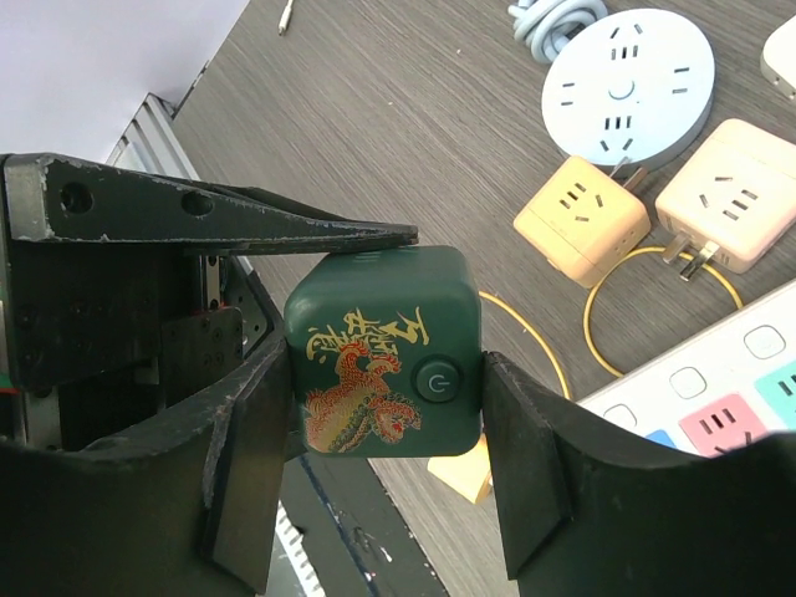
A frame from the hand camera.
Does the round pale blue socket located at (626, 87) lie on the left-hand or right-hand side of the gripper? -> right
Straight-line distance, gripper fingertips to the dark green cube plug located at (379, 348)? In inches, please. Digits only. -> 0.4
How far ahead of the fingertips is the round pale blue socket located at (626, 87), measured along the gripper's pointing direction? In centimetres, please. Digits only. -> 21.4
